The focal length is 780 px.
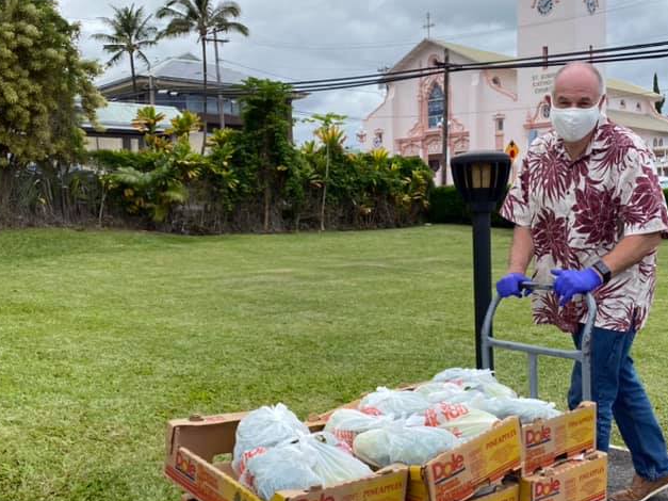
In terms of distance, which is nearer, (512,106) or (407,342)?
(407,342)

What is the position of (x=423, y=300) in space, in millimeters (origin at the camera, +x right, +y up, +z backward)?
(1213, -670, -10534)

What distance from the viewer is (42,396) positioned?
17.9 feet

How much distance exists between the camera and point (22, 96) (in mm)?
17167

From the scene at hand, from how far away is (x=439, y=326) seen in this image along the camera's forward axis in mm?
8456

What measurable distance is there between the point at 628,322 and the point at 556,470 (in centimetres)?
72

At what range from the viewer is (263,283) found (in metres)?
12.3

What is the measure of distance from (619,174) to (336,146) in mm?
21060

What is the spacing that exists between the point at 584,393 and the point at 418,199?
23725 millimetres

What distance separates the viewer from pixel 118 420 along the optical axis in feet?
16.2

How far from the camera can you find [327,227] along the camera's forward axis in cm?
2420

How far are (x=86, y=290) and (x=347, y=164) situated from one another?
14216mm

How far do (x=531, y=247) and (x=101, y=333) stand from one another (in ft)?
18.0

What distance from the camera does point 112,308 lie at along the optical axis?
9.49 metres

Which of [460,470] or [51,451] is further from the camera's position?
[51,451]

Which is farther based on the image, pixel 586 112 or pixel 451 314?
pixel 451 314

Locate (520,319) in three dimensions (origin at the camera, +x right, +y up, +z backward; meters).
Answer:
(2.21, -0.81, -9.11)

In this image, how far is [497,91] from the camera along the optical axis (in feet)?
181

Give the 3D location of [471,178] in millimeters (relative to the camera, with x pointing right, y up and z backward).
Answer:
(765, 399, -4342)

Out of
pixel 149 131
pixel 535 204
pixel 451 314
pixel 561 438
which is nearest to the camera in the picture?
pixel 561 438

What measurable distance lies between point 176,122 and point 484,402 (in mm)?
21154

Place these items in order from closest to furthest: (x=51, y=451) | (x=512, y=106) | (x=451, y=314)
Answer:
(x=51, y=451)
(x=451, y=314)
(x=512, y=106)

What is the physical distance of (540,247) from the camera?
337cm
